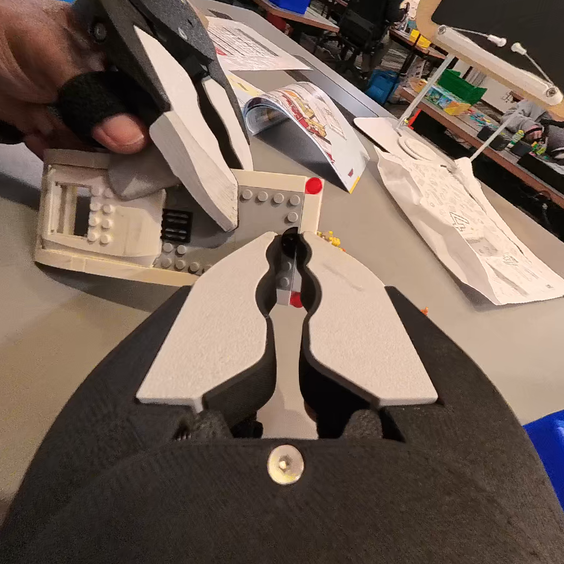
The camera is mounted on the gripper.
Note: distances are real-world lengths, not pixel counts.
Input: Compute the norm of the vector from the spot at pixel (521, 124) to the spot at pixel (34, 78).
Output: Around 236.2 centimetres.
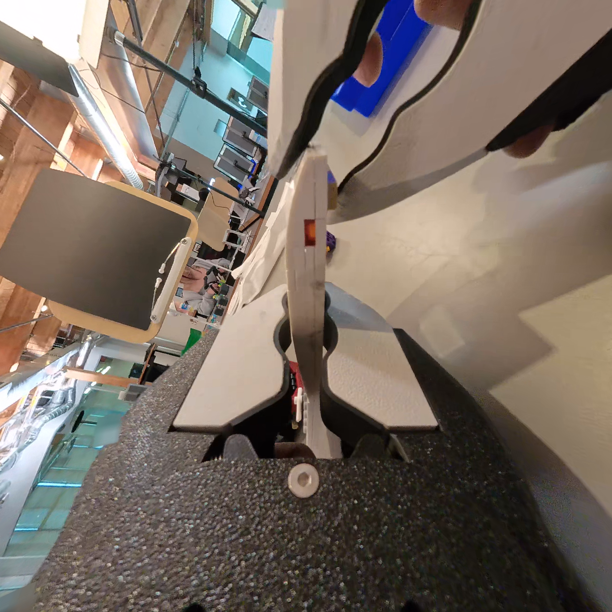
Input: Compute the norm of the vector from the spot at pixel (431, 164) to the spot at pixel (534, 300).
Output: Around 7.1 centimetres.
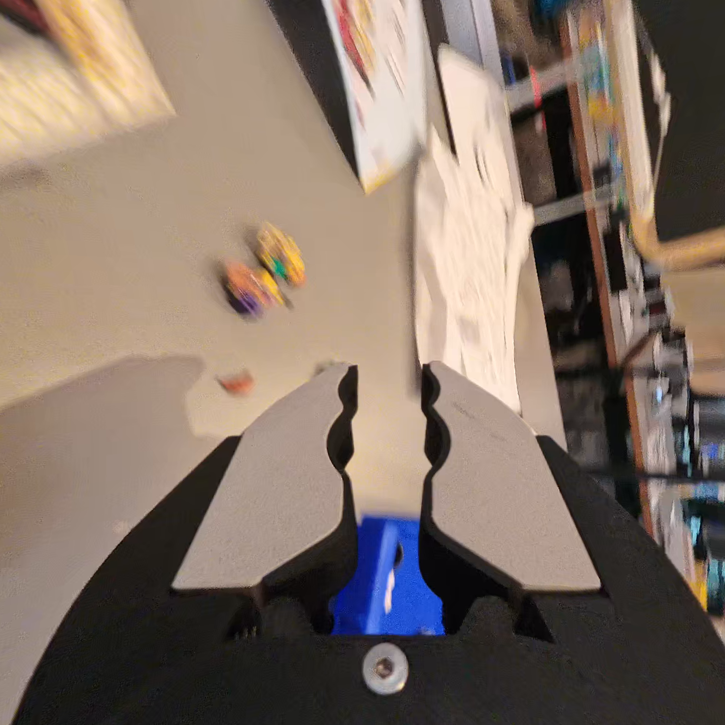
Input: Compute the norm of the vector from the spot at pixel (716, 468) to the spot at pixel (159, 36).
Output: Around 278.7 centimetres.
